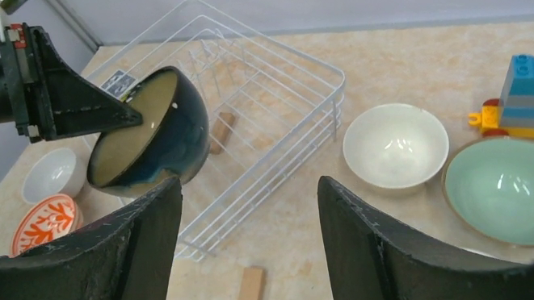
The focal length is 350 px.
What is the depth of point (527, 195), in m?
0.358
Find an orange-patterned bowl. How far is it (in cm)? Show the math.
Position in the image: (52, 218)
Edge pixels: (14, 234), (77, 207)
Span in pixels = sqrt((77 - 14)**2 + (234 - 207)**2) = 69 px
Physical span ~ 10.5 cm
Distance = focal length * physical span / span in pixels = 350 * 10.5 / 69 = 53.3 cm
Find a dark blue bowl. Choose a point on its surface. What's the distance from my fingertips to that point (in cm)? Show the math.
Where the fingertips would meet: pixel (249, 182), depth ~ 14.9 cm
Dark blue bowl: pixel (148, 152), depth ~ 25.6 cm
Ahead = object depth - fingertip depth = 25.6 - 14.9 = 10.7 cm
Right of the fingertips ~ -7.7 cm
Down from the fingertips ~ -0.7 cm
Distance = sqrt(ahead**2 + right**2 + down**2) = sqrt(10.7**2 + (-7.7)**2 + (-0.7)**2) = 13.2 cm
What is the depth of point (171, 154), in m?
0.266
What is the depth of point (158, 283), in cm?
11.2
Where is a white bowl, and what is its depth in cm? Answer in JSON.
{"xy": [395, 136], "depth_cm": 45.1}
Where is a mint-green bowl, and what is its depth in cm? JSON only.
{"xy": [516, 188], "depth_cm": 36.6}
